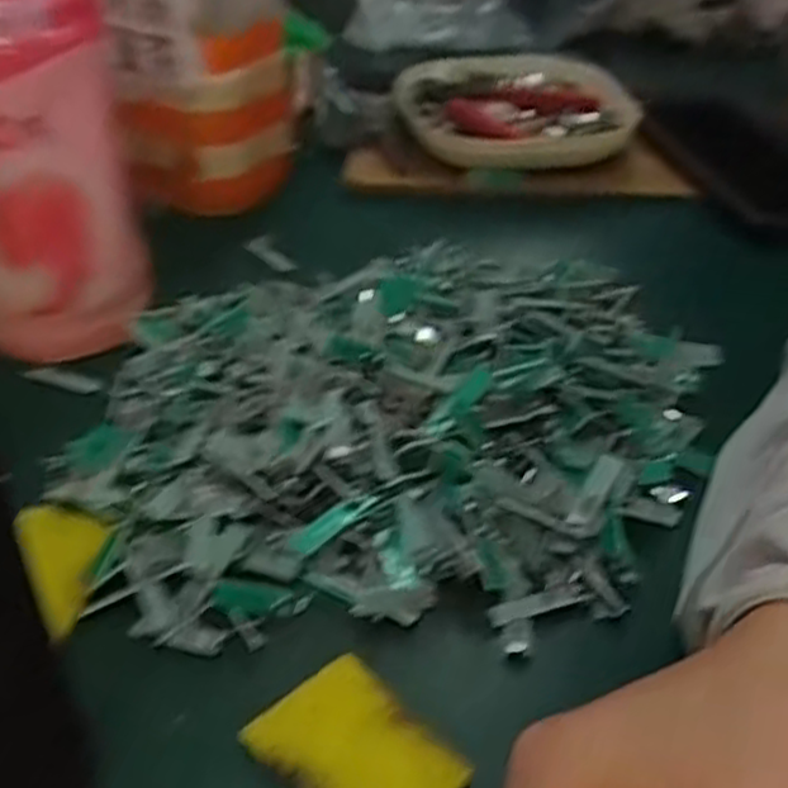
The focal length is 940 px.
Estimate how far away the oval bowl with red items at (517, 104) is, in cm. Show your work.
Opposite edges: (395, 110), (642, 112)
True size: about 15.8 cm
Size in the image = sqrt((642 - 395)^2 + (112 - 110)^2) = 247 px
Distance = focal length * true size / size in the image = 940 * 15.8 / 247 = 60.1 cm
